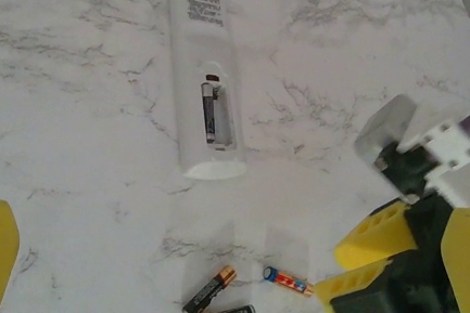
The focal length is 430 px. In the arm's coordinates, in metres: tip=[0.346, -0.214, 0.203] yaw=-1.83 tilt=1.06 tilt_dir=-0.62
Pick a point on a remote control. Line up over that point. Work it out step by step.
Remote control: pixel (203, 53)
Spot straight below the gripper: (53, 263)
Offset right in the image: about 0.079 m
Offset up in the image: about 0.153 m
Image right, in the arm's axes = (cos(yaw), sin(yaw)) = (cos(-1.83), sin(-1.83)) = (-0.256, -0.967)
Image up, in the arm's axes = (-sin(yaw), cos(yaw)) = (0.967, -0.256)
Move = offset right * image right + offset up * image up = 0.079 * (-0.256, -0.967) + 0.153 * (0.967, -0.256) = (0.128, -0.116) m
Goal = tip + move = (0.346, -0.214) + (0.128, -0.116) = (0.474, -0.330) m
Length of the move = sqrt(0.128^2 + (-0.116)^2) = 0.173 m
Lined up already (within 0.02 m)? 0.173 >= 0.02, so no
